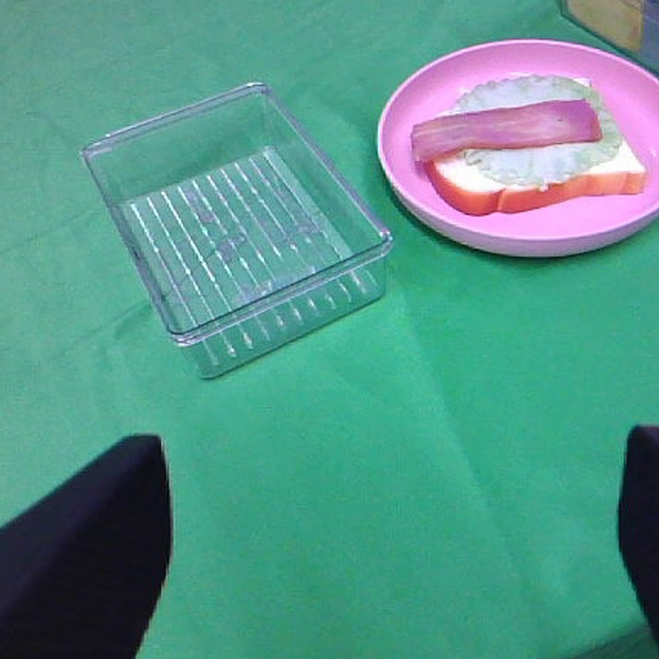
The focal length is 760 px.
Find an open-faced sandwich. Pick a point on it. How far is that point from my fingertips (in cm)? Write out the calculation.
Where the fingertips would meet: at (391, 483), depth ≈ 12.1 cm
Open-faced sandwich: at (526, 142), depth ≈ 50.6 cm
Ahead = object depth − fingertip depth = 50.6 − 12.1 = 38.5 cm
Right of the fingertips ≈ 9.0 cm
Down from the fingertips ≈ -12.7 cm
Straight-line distance = √(ahead² + right² + down²) = √(38.5² + 9.0² + (-12.7)²) = 41.5 cm
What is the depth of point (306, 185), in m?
0.521
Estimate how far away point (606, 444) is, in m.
0.391
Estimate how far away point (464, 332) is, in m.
0.442
